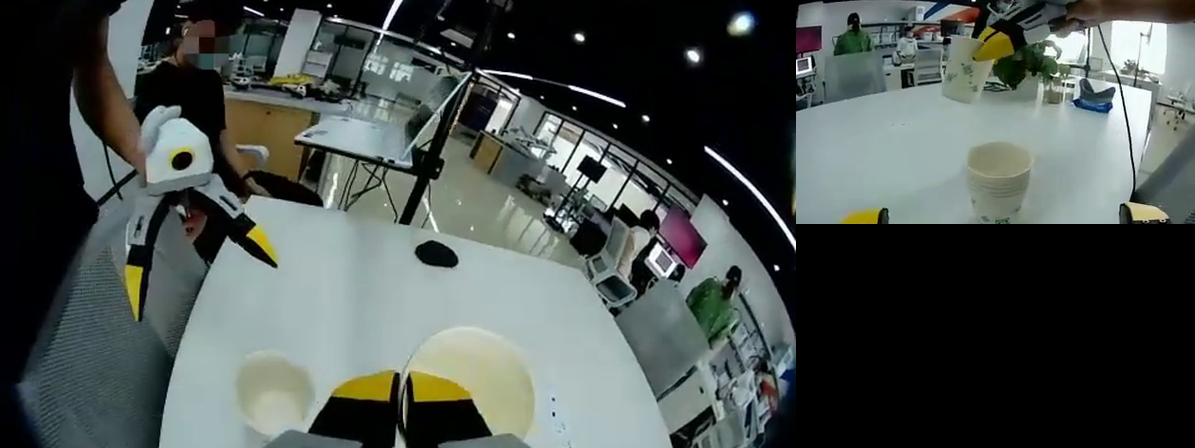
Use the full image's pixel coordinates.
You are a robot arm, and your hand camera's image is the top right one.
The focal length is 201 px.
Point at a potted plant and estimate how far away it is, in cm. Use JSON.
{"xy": [1027, 64], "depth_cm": 82.7}
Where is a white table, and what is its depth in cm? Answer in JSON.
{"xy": [867, 144], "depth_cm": 42.7}
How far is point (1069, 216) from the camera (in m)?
0.258
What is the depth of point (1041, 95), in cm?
102.2
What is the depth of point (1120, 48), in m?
4.599
